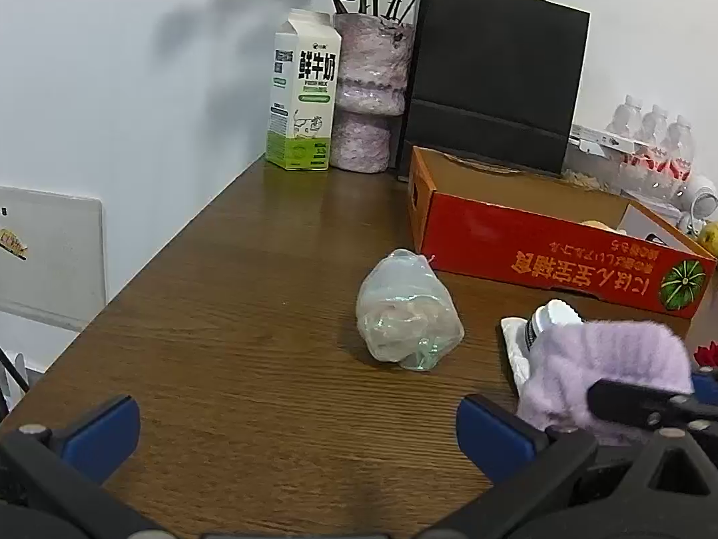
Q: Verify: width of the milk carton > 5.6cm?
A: yep
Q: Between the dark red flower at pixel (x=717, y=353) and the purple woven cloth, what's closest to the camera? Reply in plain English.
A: That's the purple woven cloth.
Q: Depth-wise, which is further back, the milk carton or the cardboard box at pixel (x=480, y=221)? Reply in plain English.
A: The milk carton, I'd say.
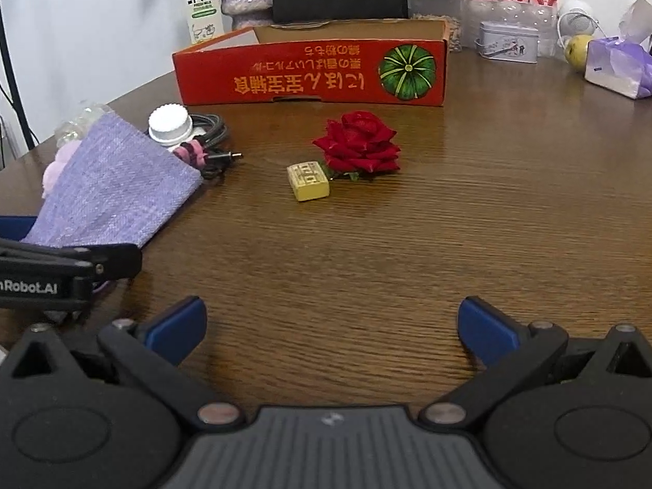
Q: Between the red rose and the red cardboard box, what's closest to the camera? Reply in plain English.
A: That's the red rose.
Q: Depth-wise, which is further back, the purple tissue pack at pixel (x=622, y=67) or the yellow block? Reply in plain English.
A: The purple tissue pack, I'd say.
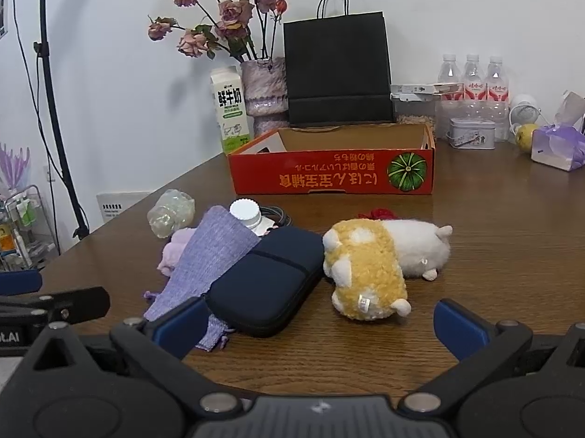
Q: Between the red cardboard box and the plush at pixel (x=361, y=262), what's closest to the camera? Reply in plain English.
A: That's the plush.
